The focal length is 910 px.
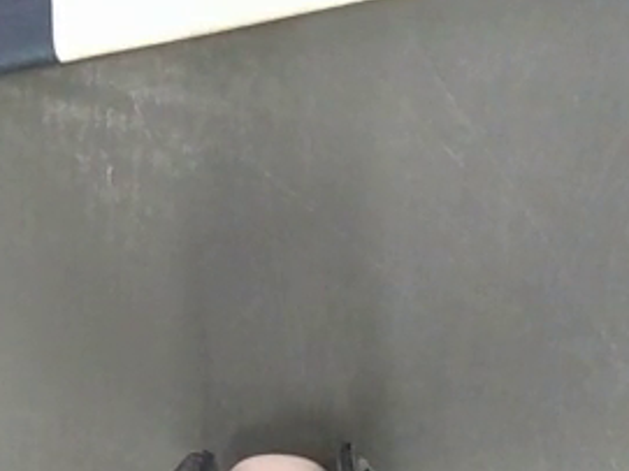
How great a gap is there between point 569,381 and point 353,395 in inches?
1.33

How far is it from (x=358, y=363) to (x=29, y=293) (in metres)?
0.057

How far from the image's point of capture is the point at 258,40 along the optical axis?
0.460ft

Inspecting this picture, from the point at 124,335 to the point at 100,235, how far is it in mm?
17

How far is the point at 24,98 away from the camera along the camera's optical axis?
14.8cm

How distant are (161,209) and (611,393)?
7.6 centimetres

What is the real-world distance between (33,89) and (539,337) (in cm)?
8.8

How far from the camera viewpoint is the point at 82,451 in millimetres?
156

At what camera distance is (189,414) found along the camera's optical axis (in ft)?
0.496

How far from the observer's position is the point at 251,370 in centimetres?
14.8

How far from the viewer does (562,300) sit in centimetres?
13.8

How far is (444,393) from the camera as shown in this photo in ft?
0.470

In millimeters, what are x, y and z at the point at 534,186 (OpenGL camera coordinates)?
(32, 7, -136)

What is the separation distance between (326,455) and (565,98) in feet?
0.220

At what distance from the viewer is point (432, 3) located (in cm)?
13.5

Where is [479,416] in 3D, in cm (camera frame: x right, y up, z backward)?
(2.6, -2.9, -14.3)

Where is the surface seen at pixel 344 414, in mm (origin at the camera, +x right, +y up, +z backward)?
(5, -29, -147)

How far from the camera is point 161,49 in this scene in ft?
0.469
